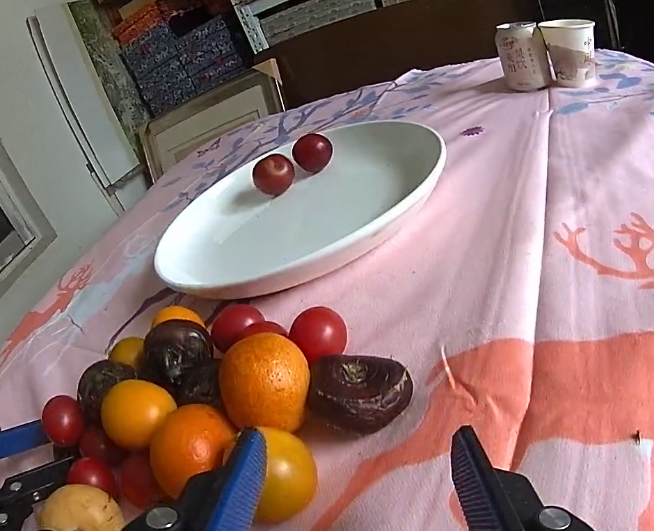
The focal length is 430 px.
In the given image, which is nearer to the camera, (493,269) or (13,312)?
(493,269)

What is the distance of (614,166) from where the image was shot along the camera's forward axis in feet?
0.854

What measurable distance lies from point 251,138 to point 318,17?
2.690 ft

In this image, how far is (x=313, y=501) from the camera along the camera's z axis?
0.486ft

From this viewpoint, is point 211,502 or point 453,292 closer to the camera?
point 211,502

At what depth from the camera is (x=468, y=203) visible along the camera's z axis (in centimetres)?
29.6

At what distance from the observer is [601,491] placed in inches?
4.12

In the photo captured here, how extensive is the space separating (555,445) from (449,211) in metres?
0.199

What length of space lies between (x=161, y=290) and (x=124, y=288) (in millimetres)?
78

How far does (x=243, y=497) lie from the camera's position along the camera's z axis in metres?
0.089

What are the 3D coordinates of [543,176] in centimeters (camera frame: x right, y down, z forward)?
(15.9, -7.2, 28.7)

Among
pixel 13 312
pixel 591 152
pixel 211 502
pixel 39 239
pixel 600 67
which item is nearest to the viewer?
pixel 211 502

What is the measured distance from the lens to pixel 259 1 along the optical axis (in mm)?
1254

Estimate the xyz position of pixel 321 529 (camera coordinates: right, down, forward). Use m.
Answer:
(-0.004, 0.096, 0.135)

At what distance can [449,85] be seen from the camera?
0.593m

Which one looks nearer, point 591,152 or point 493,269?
point 493,269

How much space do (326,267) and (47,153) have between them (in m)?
1.524

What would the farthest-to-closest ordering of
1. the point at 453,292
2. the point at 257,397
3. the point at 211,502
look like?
the point at 453,292, the point at 257,397, the point at 211,502

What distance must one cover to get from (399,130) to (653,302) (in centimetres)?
28.2

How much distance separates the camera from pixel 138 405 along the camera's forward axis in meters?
0.181

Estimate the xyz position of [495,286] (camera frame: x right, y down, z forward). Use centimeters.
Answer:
(8.7, 1.0, 21.2)

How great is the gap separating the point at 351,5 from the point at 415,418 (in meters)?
1.403

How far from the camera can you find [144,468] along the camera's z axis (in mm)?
170
